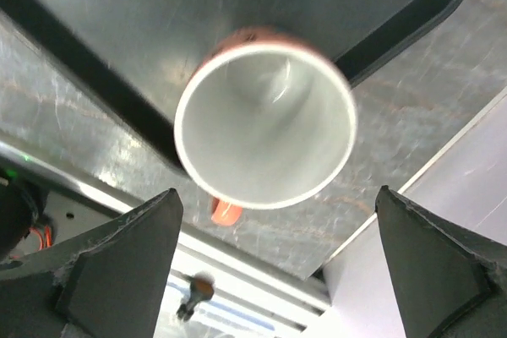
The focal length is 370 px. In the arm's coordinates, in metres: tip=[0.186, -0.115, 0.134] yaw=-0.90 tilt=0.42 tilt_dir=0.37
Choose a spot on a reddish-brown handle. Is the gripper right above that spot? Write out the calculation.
Reddish-brown handle: pixel (220, 215)
Spot straight below the gripper: (256, 95)
Offset right in the picture ≈ -0.027 m
Offset up in the picture ≈ -0.046 m
Picture right, in the arm's axes = (cos(yaw), sin(yaw)) = (cos(-0.90), sin(-0.90)) = (0.622, -0.783)
Picture up, in the arm's axes = (-sin(yaw), cos(yaw)) = (0.783, 0.622)
Move = offset right × picture right + offset up × picture up = -0.027 × (0.622, -0.783) + (-0.046) × (0.783, 0.622) = (-0.053, -0.007) m
Target = tip + move = (0.186, -0.115) + (-0.053, -0.007) = (0.133, -0.122) m
Length of the move = √((-0.053)² + (-0.007)²) = 0.053 m
Lined up (within 0.02 m)? 0.053 ≥ 0.02, so no
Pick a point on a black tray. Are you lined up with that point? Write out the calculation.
Black tray: pixel (126, 14)
Spot straight below the gripper: (256, 95)
Offset right in the picture ≈ -0.079 m
Offset up in the picture ≈ 0.056 m
Picture right, in the arm's axes = (cos(yaw), sin(yaw)) = (cos(-0.90), sin(-0.90)) = (0.622, -0.783)
Picture up, in the arm's axes = (-sin(yaw), cos(yaw)) = (0.783, 0.622)
Move = offset right × picture right + offset up × picture up = -0.079 × (0.622, -0.783) + 0.056 × (0.783, 0.622) = (-0.005, 0.097) m
Target = tip + move = (0.186, -0.115) + (-0.005, 0.097) = (0.181, -0.018) m
Length of the move = √((-0.005)² + 0.097²) = 0.097 m
Lined up (within 0.02 m)? 0.097 ≥ 0.02, so no
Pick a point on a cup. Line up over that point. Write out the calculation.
Cup: pixel (264, 117)
Spot straight below the gripper: (256, 95)
Offset right in the picture ≈ 0.005 m
Offset up in the picture ≈ -0.014 m
Picture right, in the arm's axes = (cos(yaw), sin(yaw)) = (cos(-0.90), sin(-0.90)) = (0.622, -0.783)
Picture up, in the arm's axes = (-sin(yaw), cos(yaw)) = (0.783, 0.622)
Move = offset right × picture right + offset up × picture up = 0.005 × (0.622, -0.783) + (-0.014) × (0.783, 0.622) = (-0.008, -0.013) m
Target = tip + move = (0.186, -0.115) + (-0.008, -0.013) = (0.178, -0.128) m
Length of the move = √((-0.008)² + (-0.013)²) = 0.015 m
Lined up to begin with (within 0.02 m)? 0.015 < 0.02, so yes
